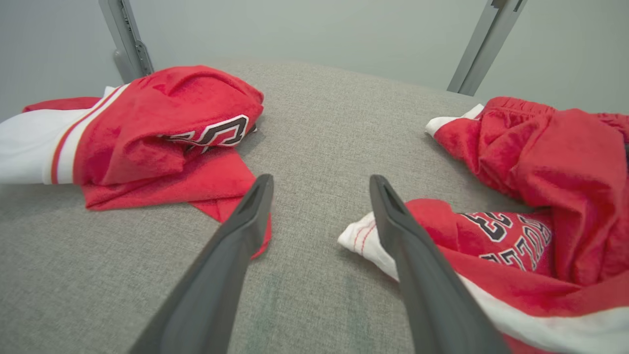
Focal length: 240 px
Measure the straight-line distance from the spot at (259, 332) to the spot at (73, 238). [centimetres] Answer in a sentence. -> The distance of the spot at (259, 332) from the spot at (73, 238) is about 14.1 centimetres.
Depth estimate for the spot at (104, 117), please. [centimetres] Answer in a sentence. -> From the viewpoint of this photo, the spot at (104, 117) is 16.4 centimetres away.
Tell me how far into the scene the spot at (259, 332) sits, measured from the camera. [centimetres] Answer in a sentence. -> From the lens, the spot at (259, 332) is about 13.1 centimetres away.
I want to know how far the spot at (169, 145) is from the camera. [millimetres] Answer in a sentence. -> The distance from the camera to the spot at (169, 145) is 165 millimetres.
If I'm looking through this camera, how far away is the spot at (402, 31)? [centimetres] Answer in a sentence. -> Seen from the camera, the spot at (402, 31) lies at a depth of 58.2 centimetres.
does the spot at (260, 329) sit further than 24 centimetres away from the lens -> no
